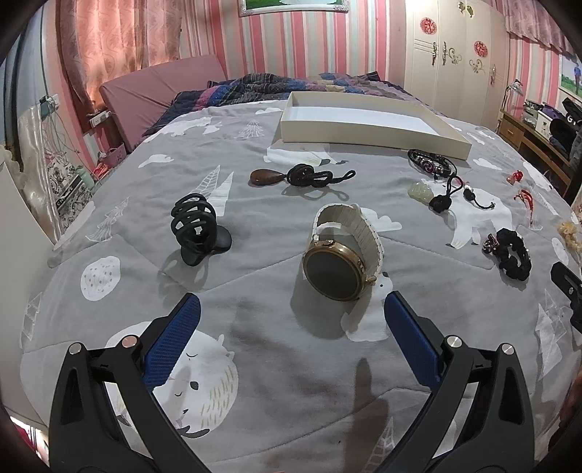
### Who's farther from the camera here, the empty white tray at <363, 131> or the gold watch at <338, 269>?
The empty white tray

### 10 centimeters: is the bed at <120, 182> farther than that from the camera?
Yes

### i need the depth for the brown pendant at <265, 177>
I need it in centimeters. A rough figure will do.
24 centimeters

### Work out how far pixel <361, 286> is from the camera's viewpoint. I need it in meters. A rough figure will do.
0.13 meters

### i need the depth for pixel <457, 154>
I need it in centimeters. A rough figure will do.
29 centimeters

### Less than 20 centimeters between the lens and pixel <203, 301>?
Yes

